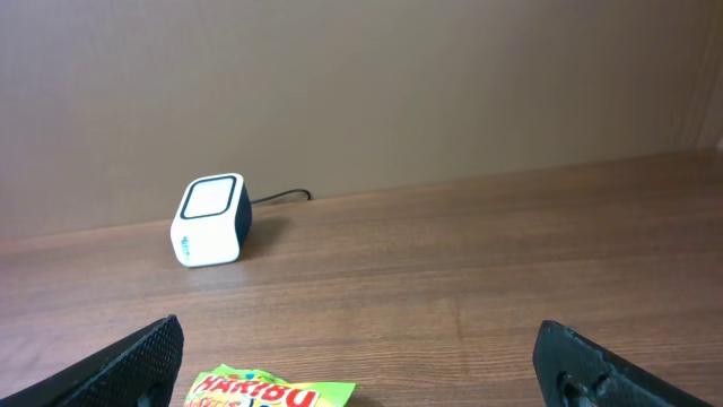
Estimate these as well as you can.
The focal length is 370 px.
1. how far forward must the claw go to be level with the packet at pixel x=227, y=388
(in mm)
116 millimeters
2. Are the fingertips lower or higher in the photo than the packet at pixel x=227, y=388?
higher
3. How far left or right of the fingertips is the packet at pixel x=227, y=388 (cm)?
9.7 centimeters left
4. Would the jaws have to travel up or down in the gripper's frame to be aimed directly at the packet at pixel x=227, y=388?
down
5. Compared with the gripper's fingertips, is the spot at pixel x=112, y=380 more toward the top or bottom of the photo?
bottom
